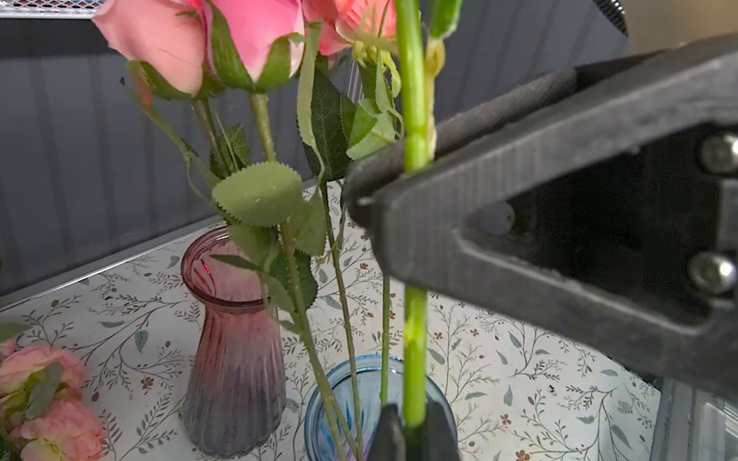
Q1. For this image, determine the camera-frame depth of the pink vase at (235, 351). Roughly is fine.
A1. Approximately 40 cm

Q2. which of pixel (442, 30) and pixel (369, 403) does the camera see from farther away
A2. Pixel (369, 403)

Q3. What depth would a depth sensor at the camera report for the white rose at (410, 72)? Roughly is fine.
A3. Approximately 7 cm

